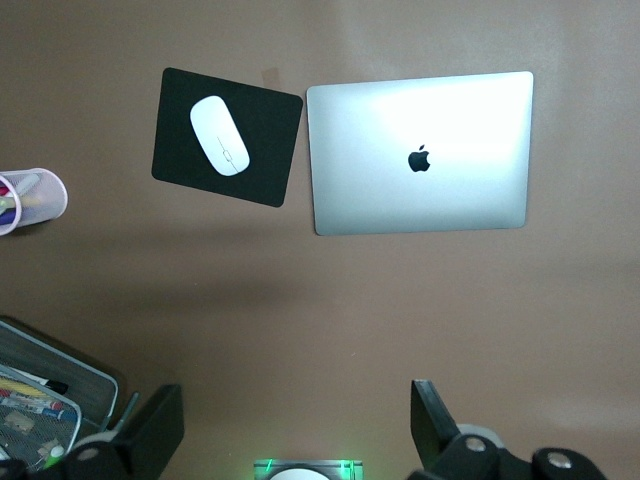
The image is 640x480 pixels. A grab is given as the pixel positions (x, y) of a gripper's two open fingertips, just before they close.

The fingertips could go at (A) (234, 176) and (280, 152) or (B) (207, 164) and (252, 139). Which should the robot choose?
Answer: B

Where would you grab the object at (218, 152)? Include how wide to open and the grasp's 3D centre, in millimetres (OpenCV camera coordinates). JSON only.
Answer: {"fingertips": [[199, 148], [244, 125]], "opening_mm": 77, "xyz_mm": [-147, -156, 561]}

